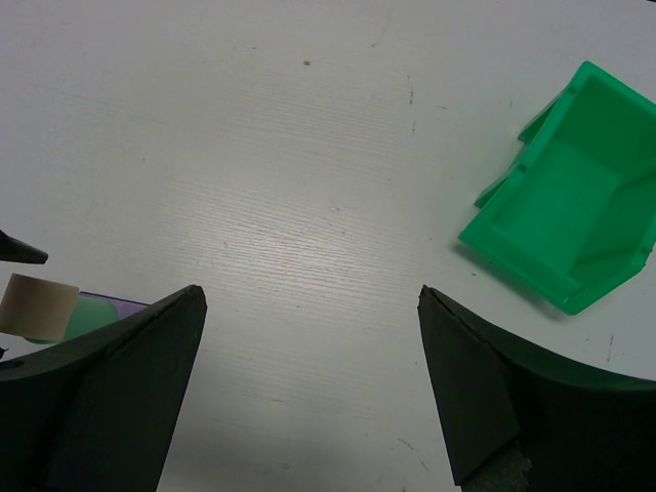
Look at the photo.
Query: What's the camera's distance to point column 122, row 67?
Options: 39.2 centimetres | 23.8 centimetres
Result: 39.2 centimetres
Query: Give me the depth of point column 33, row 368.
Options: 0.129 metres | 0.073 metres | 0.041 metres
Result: 0.073 metres
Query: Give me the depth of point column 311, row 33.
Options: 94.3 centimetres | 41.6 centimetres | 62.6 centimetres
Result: 41.6 centimetres
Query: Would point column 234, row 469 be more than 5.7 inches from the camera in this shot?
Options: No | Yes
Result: Yes
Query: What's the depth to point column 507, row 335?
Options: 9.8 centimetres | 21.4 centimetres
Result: 9.8 centimetres
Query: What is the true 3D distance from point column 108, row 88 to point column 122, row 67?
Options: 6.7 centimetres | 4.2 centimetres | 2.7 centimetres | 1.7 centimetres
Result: 2.7 centimetres
